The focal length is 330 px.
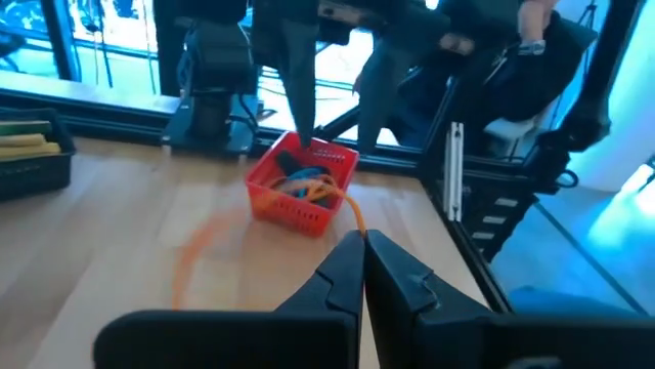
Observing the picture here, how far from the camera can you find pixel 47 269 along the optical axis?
0.971 feet

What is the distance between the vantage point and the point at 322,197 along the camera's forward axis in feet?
1.402

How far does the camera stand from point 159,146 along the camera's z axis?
484 millimetres

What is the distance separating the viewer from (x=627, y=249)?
212.4 centimetres

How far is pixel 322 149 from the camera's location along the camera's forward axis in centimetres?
48.9

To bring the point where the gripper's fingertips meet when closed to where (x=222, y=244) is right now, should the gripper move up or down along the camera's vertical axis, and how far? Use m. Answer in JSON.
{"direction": "down", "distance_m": 0.043}

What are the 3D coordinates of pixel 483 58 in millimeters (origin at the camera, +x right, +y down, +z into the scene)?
(96, -80, 205)

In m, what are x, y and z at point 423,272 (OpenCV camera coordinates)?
(0.021, 0.019, 0.075)

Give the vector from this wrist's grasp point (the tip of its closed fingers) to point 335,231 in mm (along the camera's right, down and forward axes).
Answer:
(-4, 36, 314)

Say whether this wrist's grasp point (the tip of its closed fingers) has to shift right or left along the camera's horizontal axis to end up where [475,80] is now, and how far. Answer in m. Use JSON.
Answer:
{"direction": "right", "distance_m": 0.200}

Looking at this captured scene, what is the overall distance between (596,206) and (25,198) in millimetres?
3232

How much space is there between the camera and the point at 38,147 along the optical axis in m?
0.335

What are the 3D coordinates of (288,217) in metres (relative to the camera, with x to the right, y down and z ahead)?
(-0.050, 0.036, 0.393)

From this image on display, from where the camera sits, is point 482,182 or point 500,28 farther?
point 482,182

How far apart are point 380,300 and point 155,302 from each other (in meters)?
0.282

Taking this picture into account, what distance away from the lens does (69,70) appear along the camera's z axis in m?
1.763

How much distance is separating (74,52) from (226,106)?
1.905 metres

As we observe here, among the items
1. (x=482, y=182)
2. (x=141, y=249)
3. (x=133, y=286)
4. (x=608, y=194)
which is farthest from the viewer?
(x=608, y=194)

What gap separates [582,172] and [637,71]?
0.811m

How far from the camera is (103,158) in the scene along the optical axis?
0.436 metres

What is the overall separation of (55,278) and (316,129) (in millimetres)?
358

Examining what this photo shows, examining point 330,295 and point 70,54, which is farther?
point 70,54

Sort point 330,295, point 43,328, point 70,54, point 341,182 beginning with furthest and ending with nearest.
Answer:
point 70,54 > point 341,182 > point 43,328 > point 330,295

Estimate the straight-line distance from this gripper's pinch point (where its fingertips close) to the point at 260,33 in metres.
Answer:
0.135

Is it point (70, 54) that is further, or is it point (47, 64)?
point (47, 64)

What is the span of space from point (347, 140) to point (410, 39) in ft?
1.362

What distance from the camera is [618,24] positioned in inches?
20.91
